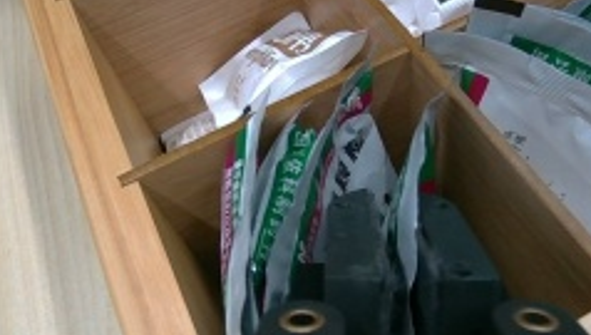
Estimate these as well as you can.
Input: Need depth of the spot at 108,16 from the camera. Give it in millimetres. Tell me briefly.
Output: The camera is 165 millimeters from the spot at 108,16.
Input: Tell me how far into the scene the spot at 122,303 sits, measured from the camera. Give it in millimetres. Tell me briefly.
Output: It's about 99 millimeters away.
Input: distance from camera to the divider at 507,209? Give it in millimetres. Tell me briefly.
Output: About 108 millimeters from the camera.
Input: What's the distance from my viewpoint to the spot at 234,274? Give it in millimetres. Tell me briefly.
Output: That's 93 millimeters.
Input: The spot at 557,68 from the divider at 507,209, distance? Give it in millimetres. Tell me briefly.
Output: Estimated: 32 millimeters.
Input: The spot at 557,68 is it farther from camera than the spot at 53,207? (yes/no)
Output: No
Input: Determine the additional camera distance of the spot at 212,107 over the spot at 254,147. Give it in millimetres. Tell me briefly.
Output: Roughly 81 millimeters.
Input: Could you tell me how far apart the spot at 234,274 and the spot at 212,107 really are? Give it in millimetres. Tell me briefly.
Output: It's about 107 millimeters.
